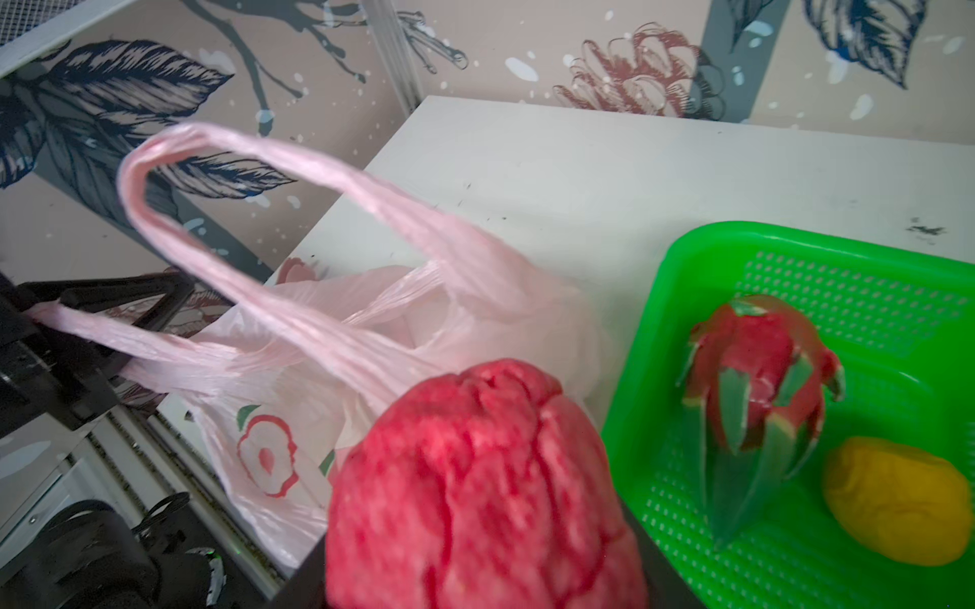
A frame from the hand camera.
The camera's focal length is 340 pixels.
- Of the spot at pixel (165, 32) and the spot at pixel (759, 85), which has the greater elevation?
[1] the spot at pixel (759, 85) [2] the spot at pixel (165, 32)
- 2
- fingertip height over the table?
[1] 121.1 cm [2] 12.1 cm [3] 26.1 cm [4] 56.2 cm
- 3
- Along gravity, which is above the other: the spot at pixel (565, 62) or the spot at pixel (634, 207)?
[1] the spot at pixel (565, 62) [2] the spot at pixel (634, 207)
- 1
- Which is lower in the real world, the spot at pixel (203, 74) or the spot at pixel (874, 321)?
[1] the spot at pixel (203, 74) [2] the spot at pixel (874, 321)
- 2
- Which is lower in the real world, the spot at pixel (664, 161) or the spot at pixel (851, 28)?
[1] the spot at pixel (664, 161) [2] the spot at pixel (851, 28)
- 1
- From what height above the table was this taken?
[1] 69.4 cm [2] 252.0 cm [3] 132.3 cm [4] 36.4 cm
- 4
